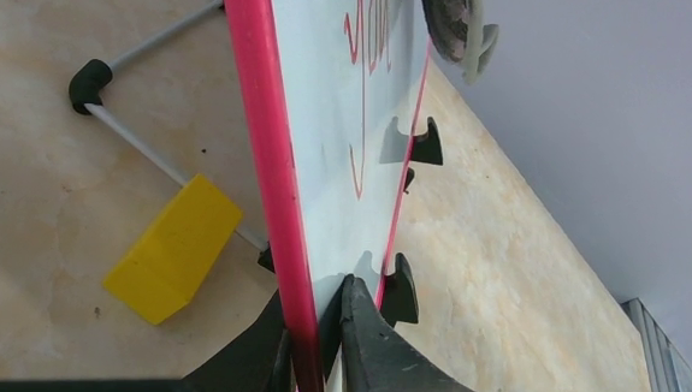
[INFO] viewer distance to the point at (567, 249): 59 cm.
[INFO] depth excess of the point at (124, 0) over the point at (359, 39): 11 cm.
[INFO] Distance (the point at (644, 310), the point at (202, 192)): 68 cm.
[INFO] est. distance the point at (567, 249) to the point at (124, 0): 51 cm.
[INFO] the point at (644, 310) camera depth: 69 cm.
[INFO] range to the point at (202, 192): 20 cm.
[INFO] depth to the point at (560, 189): 64 cm.
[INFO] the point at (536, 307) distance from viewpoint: 44 cm.
